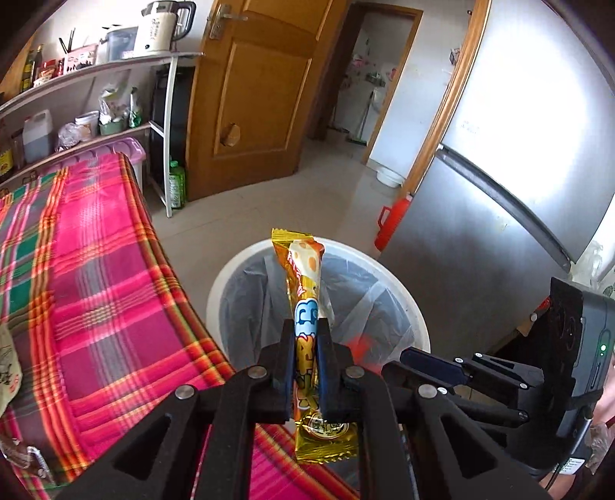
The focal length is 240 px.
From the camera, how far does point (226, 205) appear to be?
1.121 meters

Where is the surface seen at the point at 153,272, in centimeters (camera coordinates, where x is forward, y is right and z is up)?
(15.9, -11.8, -0.6)

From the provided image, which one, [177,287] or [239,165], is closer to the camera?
[177,287]

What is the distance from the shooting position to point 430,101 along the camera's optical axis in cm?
153.7

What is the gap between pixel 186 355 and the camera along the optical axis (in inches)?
4.91

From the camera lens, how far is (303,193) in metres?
1.428

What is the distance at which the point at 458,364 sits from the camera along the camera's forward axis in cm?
13.8

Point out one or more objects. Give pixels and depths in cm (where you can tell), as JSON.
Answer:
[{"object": "wooden door", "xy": [246, 100], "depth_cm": 90.3}, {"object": "floor", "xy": [268, 192], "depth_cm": 132.2}, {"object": "gold long snack wrapper", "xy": [303, 284], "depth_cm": 11.5}, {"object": "steel fridge", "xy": [518, 153]}, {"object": "plaid tablecloth", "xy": [96, 269]}, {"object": "green bottle", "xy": [177, 184], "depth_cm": 91.3}]

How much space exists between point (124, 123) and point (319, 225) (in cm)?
111.8

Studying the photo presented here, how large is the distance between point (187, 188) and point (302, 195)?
68.6 centimetres

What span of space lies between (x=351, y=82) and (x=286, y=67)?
2135mm

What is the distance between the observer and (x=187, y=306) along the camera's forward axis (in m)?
0.151

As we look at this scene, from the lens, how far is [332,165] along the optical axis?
2004 millimetres

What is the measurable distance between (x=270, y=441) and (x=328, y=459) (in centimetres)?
3.5

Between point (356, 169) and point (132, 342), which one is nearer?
point (132, 342)

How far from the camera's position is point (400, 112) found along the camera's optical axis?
5.882 ft

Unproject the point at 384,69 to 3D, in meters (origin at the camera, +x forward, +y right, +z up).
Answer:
(2.405, 1.158, 2.814)

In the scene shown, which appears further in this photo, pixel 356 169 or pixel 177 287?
pixel 356 169
